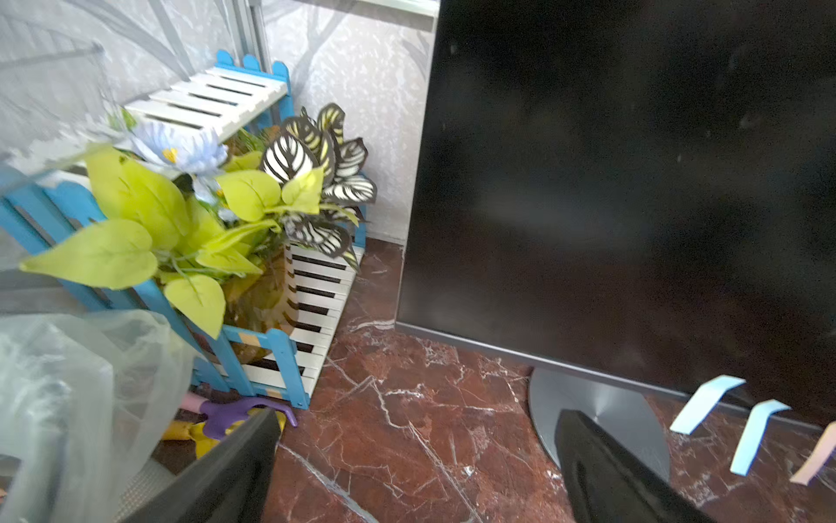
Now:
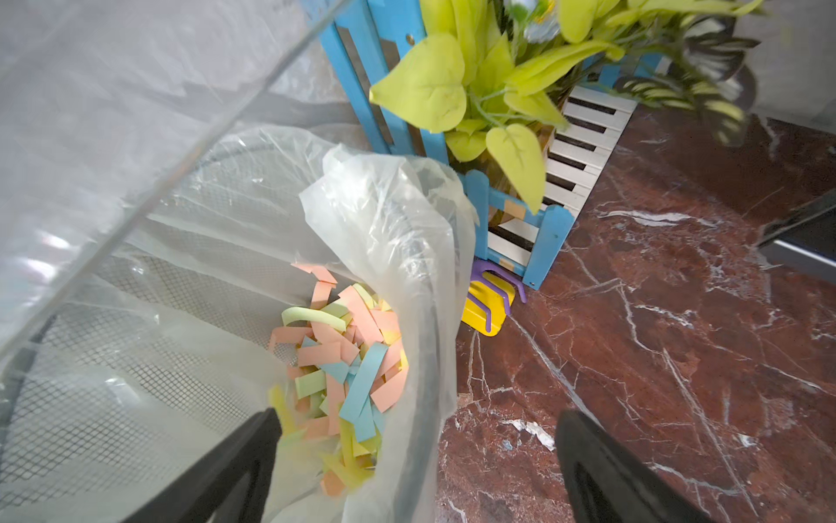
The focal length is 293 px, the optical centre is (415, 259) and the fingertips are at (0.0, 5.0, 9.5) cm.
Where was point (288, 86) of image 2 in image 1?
out of view
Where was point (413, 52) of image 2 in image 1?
[85, 231]
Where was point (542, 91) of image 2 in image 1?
[229, 251]
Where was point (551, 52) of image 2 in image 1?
[238, 227]
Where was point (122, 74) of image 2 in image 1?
out of view
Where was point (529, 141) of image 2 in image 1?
[210, 286]
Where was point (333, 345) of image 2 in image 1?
out of view
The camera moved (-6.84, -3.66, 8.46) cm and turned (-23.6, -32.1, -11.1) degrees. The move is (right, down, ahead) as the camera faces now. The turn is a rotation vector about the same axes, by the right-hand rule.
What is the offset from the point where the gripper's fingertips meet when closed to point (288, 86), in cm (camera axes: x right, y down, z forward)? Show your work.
Same point in image 1: out of view, so can't triangulate
Depth ≈ 22.7 cm
Right of the camera ≈ -9.9 cm
Down from the camera ≈ -12.6 cm
From the fingertips = (right, down, depth) − fingertips = (-9.9, -12.6, 22.7) − (0.0, 5.0, 9.5) = (-9.9, -17.6, 13.2) cm
Would closing now pinch that exact spot? no
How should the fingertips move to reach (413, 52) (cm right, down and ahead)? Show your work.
Same point in image 1: (85, 231)
Lens distortion: small
Without the rotation = (85, 231) rotated by (23.6, 32.1, 11.1) degrees = (327, 88)
Parallax in x = 327 − 413 = -86 px
Pixels from centre = 327 − 415 = -88 px
Depth = (focal length × move right − pixels from centre × move ahead) / parallax = (293 × (-6.84) − (-88) × 8.46) / (-86) = (-2004.12 − (-744.48)) / (-86) = -1259.64 / (-86) = 14.6 cm
Right of the camera ≈ -0.1 cm
Down from the camera ≈ -9.6 cm
From the fingertips = (right, down, depth) − fingertips = (-0.1, -9.6, 14.6) − (0.0, 5.0, 9.5) = (-0.1, -14.6, 5.1) cm
Would closing now pinch that exact spot? no
